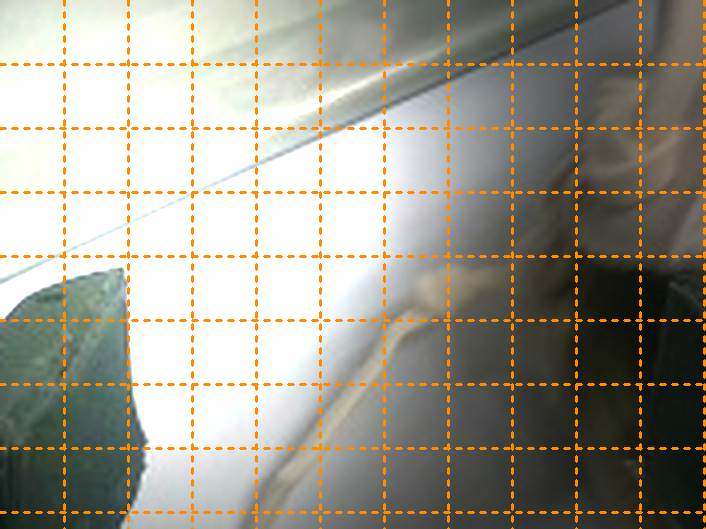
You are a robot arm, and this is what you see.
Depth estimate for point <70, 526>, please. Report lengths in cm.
7.8 centimeters
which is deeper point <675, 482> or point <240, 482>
point <240, 482>
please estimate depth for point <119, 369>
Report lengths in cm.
9.2 centimeters
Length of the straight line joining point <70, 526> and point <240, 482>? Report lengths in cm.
5.9 centimeters
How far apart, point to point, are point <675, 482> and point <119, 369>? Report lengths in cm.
6.0 centimeters
